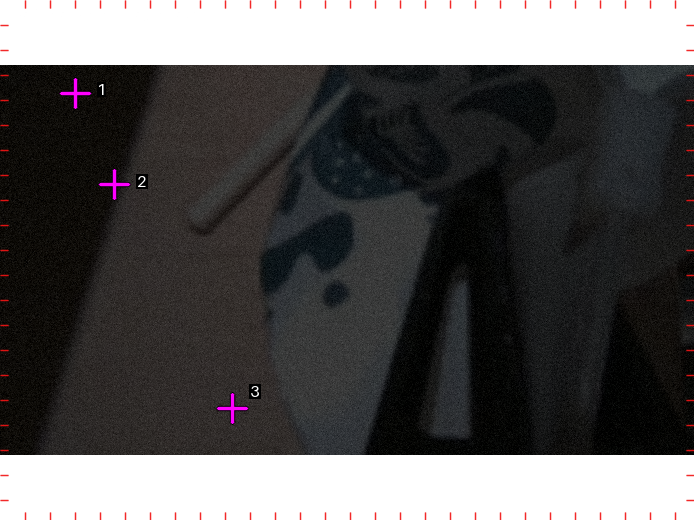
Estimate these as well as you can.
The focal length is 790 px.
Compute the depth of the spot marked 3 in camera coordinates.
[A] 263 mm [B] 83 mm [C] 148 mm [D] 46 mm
A
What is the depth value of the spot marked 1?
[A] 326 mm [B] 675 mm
A
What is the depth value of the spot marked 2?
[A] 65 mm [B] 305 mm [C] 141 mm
B
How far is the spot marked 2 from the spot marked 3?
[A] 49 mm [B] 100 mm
B
